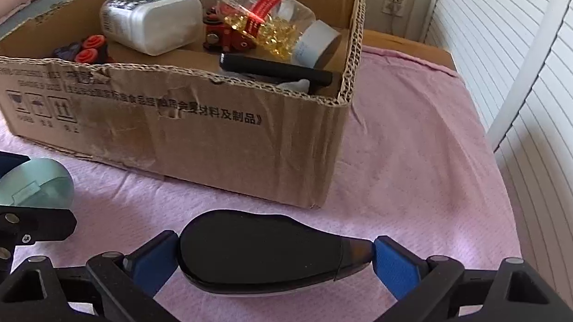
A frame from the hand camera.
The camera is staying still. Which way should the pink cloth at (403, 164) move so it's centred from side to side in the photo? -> Left.
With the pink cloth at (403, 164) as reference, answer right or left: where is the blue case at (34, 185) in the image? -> Left.
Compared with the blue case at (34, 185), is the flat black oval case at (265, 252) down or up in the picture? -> Down.
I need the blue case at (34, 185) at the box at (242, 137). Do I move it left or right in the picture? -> Right.
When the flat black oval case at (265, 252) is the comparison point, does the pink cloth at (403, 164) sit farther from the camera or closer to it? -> Farther.
